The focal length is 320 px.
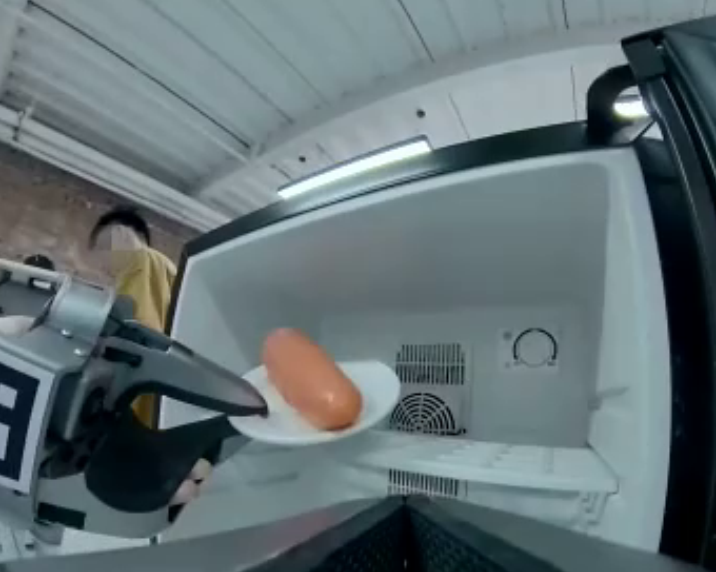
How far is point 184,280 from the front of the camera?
31.7cm

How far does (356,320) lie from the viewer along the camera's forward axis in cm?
42.2

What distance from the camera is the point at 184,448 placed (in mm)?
152

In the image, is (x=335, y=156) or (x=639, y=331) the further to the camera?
(x=335, y=156)

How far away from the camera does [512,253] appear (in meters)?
0.216

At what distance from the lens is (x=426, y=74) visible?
1.590 meters

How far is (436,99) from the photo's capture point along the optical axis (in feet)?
6.112

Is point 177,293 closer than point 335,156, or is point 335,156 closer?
point 177,293

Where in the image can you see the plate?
[363,387]

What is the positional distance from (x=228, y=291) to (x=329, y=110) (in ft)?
6.499

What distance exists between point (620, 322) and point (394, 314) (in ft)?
0.923

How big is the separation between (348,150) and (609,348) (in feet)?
8.346

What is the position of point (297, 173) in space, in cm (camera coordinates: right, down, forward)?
(-51.9, -96.3, 272.3)

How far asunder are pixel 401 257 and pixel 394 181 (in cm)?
7.8

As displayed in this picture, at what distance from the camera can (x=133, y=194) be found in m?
2.433

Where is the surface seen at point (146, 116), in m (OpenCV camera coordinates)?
(-1.619, -1.318, 2.171)

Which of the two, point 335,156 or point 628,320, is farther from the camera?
point 335,156

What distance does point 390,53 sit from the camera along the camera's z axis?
1618mm
